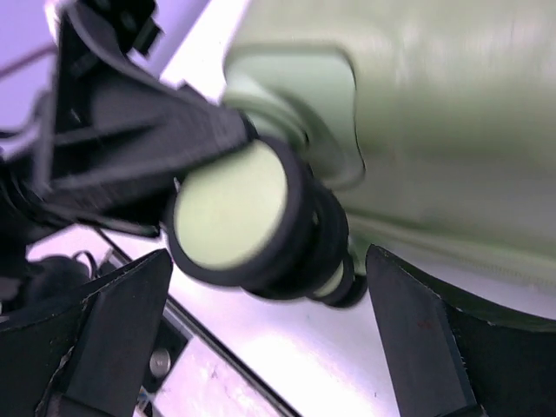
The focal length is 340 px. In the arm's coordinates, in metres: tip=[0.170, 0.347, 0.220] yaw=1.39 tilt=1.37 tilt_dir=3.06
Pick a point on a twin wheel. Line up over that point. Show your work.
Twin wheel: pixel (254, 225)
Spot straight below the gripper: (267, 255)
Gap right in the image ≈ 0.014 m (measured parallel to the ground, though from here the point appears left of the landing spot)
Gap up in the image ≈ -0.002 m
Image right, in the arm's axes = (cos(yaw), sin(yaw)) = (cos(1.39), sin(1.39)) = (0.180, 0.984)
Image up, in the arm's axes = (-sin(yaw), cos(yaw)) = (-0.984, 0.180)
Move = gap right · image right + gap up · image up = 0.014 · (0.180, 0.984) + (-0.002) · (-0.984, 0.180) = (0.004, 0.013) m
New position = tip + move = (0.170, 0.347) + (0.004, 0.013) = (0.174, 0.360) m
Length of the move = √(0.004² + 0.013²) = 0.014 m
Lined up to begin with (within 0.02 m)? 0.014 < 0.02, so yes
